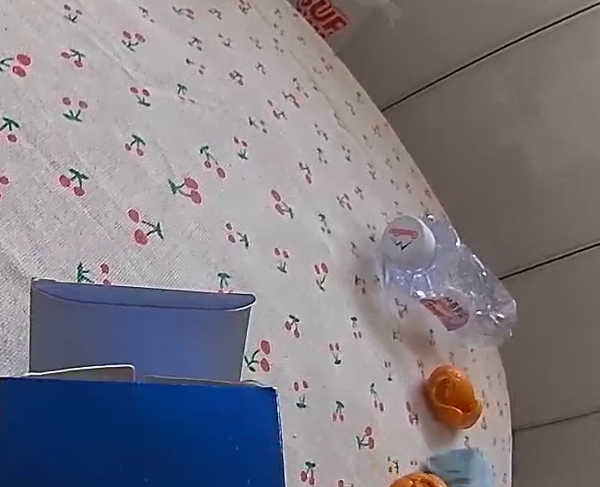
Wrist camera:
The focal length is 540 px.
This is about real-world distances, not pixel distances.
The Euclidean distance from point 351,223 to point 3,273 measures 23.2 cm.
Between point 183,150 and point 470,293, the one more in the foreground is point 183,150.
The image puts point 3,273 at a depth of 13.6 cm.
The image puts point 142,386 at a depth of 9.3 cm.
Out of point 351,223 and point 111,244, closest to the camera is point 111,244.
Point 209,229 lies at roughly 22.0 cm from the camera.
The distance separating point 470,293 and point 111,244 is roughly 26.5 cm.
